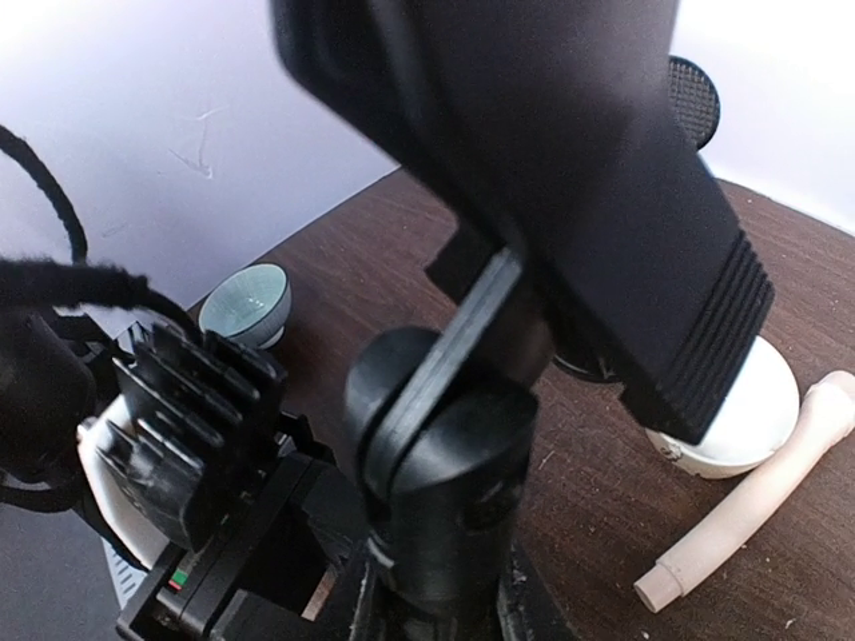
### wrist cam: the pivot knob at (448,433) above or below the jaws' center line, how far
Reply in plain English.
I'd say 2.2 in up.

### Is the gripper going to be short of the white bowl at (734,425) even after moving 4.7 in in the direction it points?
Yes

### Forward gap along the tool axis between gripper tips and the cream-pink microphone at (751,498)? Reply in plain English.
3.9 in or so.

### How far laterally do the gripper fingers have to travel to be aligned with the cream-pink microphone at (751,498)? Reply in plain English.
Best guess: 7.9 in right.

### Is the gripper more to the left than the white bowl at (734,425) is?
Yes

